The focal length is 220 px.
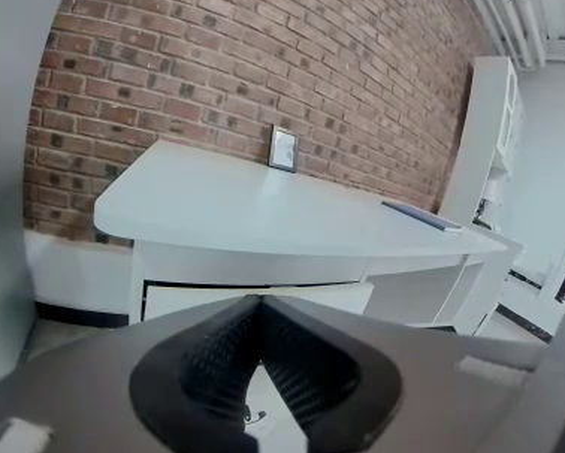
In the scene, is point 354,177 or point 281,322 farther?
point 354,177

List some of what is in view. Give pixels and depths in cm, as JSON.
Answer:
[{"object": "brick wall", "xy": [224, 23], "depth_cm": 49.3}]

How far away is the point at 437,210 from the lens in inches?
59.67

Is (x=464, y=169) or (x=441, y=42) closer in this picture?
(x=441, y=42)

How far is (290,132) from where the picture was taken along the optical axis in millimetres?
736

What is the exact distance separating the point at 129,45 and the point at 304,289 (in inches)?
28.51

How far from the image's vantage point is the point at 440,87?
3.434 ft

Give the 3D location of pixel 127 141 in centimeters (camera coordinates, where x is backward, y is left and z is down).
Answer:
(-52.7, 44.2, -23.5)

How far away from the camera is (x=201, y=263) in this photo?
213mm

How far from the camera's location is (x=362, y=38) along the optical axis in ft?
2.329

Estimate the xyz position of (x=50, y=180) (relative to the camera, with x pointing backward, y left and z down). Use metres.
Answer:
(-0.457, 0.679, -0.111)

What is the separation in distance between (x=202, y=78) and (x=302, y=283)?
61.8cm

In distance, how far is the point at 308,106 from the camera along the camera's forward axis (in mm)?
739

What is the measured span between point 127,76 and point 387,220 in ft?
2.402

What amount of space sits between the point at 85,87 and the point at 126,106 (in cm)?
13.1

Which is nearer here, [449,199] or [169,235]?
[169,235]

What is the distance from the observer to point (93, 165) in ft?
1.662

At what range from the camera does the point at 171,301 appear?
22.4 cm
